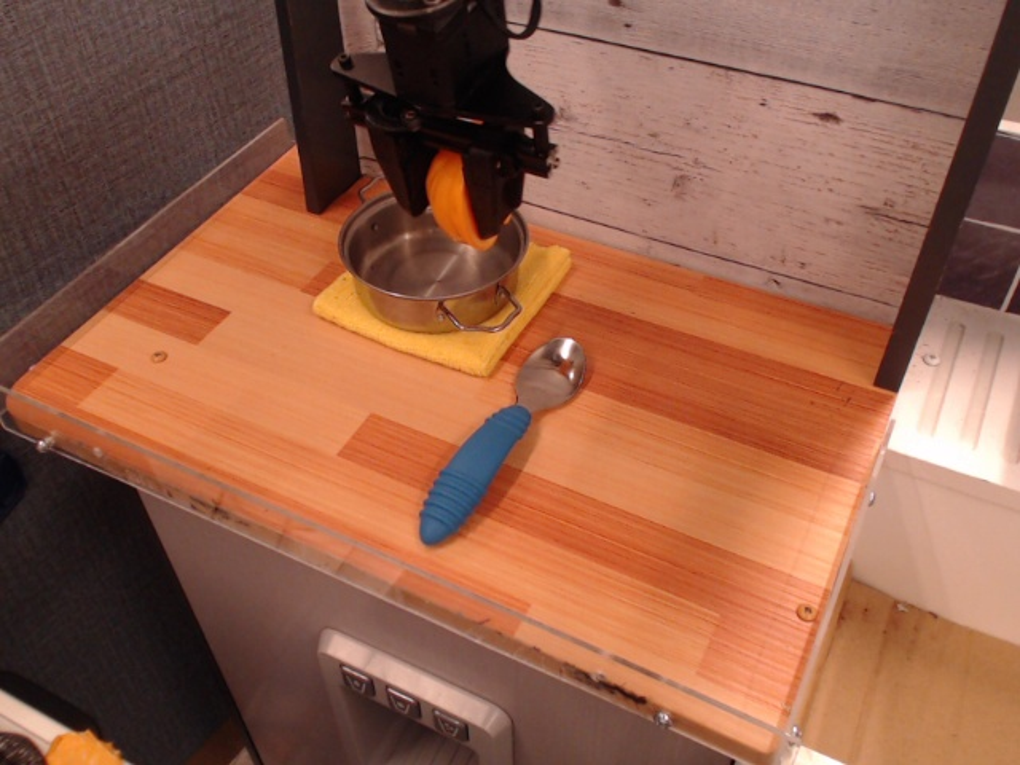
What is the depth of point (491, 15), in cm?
37.9
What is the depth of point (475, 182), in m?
0.398
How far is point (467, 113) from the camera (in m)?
0.377
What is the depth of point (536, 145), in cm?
38.1
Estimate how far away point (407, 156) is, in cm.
42.0
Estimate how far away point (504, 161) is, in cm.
39.1
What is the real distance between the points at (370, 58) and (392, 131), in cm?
3.3
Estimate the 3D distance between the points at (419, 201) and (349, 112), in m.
0.049
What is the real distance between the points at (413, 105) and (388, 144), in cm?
3.0
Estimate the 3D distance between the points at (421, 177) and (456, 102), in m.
0.063
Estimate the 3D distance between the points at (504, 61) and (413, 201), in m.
0.077
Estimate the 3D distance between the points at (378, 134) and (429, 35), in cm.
6.4
